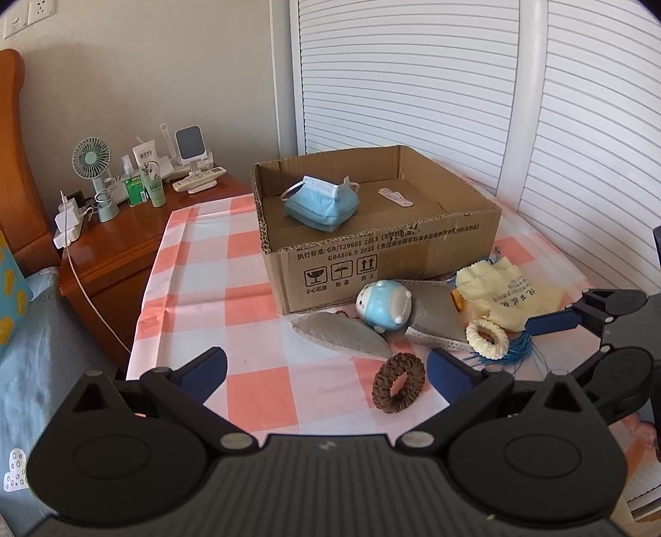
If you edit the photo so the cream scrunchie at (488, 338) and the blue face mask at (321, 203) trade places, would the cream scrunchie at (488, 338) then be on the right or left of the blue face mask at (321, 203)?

Left.

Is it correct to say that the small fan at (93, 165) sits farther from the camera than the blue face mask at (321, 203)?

Yes.

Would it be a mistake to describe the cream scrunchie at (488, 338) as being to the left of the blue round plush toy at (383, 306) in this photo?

Yes.

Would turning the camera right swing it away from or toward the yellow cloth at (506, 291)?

Toward.

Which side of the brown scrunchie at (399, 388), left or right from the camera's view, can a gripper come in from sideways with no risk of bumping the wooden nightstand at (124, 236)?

Right.

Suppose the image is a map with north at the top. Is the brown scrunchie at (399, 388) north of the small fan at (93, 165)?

No.

